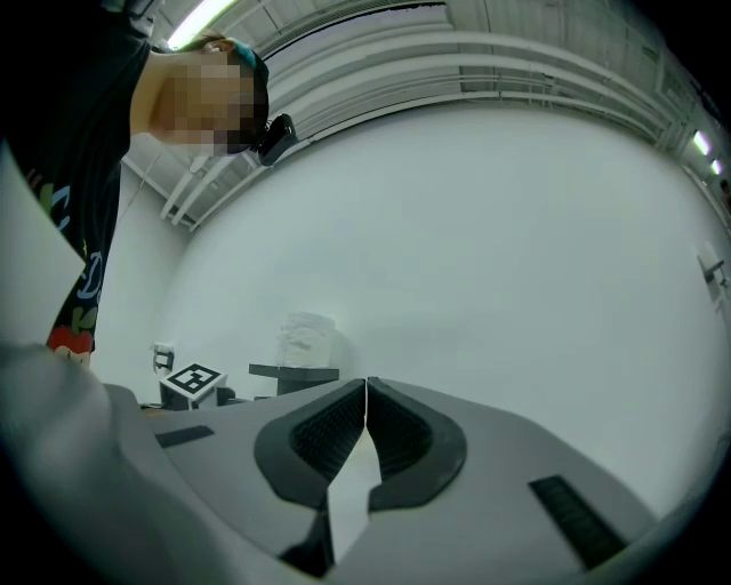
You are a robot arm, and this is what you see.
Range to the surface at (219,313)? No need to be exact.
About 23in.
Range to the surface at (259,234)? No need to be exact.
About 29in.
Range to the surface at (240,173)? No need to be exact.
About 55in.
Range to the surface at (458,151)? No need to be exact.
About 21in.
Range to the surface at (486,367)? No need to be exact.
About 10in.
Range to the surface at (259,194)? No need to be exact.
About 41in.
